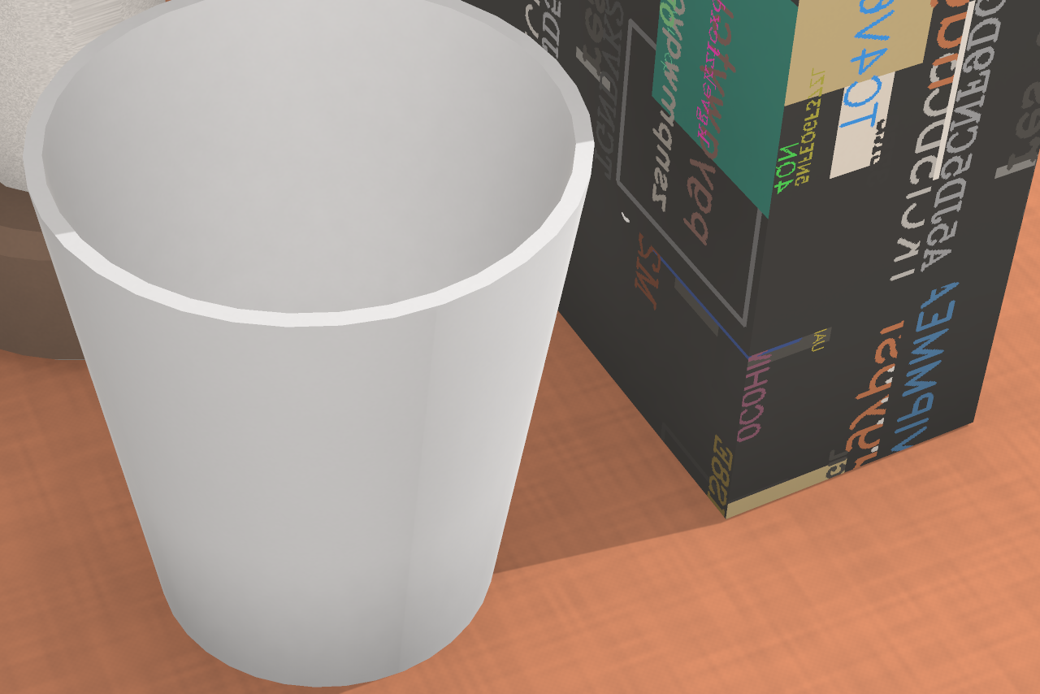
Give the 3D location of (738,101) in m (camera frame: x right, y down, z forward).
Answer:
(0.038, -0.042, 0.382)

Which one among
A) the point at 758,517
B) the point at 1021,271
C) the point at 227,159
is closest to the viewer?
the point at 227,159

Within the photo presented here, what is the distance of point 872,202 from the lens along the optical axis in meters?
0.397

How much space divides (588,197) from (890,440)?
3.07 inches

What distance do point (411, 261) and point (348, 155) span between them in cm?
2.4

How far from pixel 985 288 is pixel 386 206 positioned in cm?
11.7

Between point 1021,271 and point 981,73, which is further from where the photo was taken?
point 1021,271

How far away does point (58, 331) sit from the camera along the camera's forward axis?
1.493 ft

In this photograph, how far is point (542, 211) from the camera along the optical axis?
0.382 meters

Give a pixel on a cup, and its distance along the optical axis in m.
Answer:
[314,199], 0.415 m

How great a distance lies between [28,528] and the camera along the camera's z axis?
16.98 inches

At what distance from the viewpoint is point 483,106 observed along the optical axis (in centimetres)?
39.2

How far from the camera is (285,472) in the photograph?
354 mm

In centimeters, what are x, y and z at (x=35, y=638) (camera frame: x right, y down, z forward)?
(-9.0, 5.4, 41.2)

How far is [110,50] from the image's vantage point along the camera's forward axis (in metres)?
0.376

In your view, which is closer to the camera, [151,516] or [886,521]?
[151,516]

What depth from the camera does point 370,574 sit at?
379mm

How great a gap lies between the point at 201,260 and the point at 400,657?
82 millimetres
